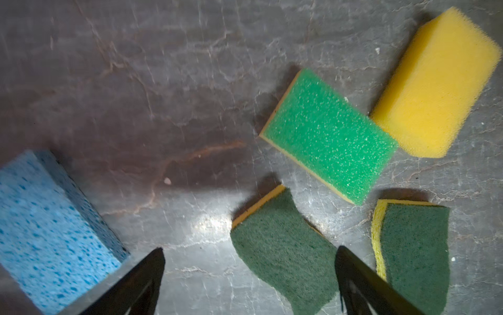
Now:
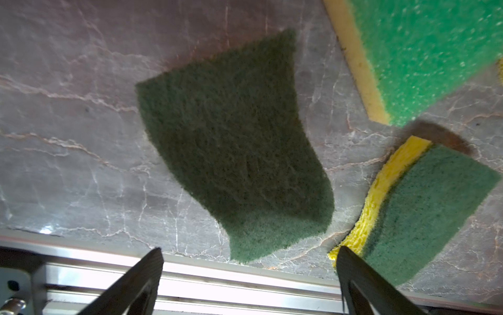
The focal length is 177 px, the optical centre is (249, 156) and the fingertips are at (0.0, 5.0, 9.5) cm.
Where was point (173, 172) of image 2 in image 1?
[252, 269]
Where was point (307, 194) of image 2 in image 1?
[326, 259]
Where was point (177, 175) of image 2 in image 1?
[254, 271]
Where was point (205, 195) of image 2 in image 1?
[270, 277]
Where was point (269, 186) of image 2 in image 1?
[303, 261]
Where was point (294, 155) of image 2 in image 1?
[309, 240]
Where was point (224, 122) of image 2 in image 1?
[270, 236]
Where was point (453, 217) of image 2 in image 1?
[433, 244]
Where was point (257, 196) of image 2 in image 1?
[298, 270]
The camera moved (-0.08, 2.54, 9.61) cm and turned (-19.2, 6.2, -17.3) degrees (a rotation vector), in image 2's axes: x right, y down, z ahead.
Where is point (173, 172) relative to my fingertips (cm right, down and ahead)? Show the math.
In image 1: (252, 269)
Lens distortion: small
Without the rotation = (252, 269) rotated by (19.2, -6.2, 17.3) degrees = (212, 193)
Parallax in x = 212 - 173 = 39 px
Pixels from centre = 212 - 249 = -37 px
Depth = (focal length * move right - pixels from centre * move ahead) / parallax = (177 * (-0.08) - (-37) * 9.61) / 39 = (-14.16 - (-355.57)) / 39 = 341.41 / 39 = 8.8 cm
Right of the camera = (x - centre x) * depth / focal length = (173 - 249) * 8.8 / 177 = -3.8 cm
Down from the camera = (y - centre y) * depth / focal length = (172 - 156) * 8.8 / 177 = 0.8 cm
Offset = (right, down, depth) - fingertips = (-3.8, 0.8, 8.8) - (0.0, 5.0, 9.5) = (-3.8, -4.2, -0.7) cm
Between the fingers? no
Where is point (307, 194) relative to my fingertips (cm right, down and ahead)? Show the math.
In image 1: (326, 259)
Lens distortion: small, but non-square pixels can throw off triangulation
Depth: about 9.8 cm
Right of the camera = (x - centre x) * depth / focal length = (307 - 249) * 9.8 / 177 = 3.2 cm
Down from the camera = (y - centre y) * depth / focal length = (194 - 156) * 9.8 / 177 = 2.1 cm
Offset = (right, down, depth) - fingertips = (3.2, 2.1, 9.8) - (0.0, 5.0, 9.5) = (3.2, -2.9, 0.3) cm
Between the fingers? no
